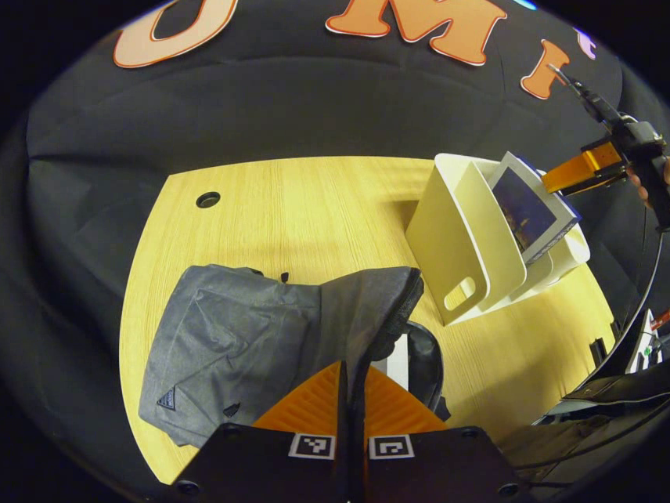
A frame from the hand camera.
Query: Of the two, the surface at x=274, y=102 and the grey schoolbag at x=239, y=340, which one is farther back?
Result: It would be the surface at x=274, y=102.
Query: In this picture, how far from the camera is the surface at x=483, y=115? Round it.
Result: Depth: 51 cm.
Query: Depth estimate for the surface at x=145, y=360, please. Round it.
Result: 29 cm or so.
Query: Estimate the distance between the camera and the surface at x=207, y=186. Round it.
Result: I'd estimate 56 cm.
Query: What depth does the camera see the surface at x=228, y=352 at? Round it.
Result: Approximately 27 cm.
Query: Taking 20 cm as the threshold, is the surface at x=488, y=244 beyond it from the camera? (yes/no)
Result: yes
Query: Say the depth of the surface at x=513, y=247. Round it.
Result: Roughly 31 cm.
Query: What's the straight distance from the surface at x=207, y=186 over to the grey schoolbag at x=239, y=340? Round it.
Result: Best guess: 47 cm.
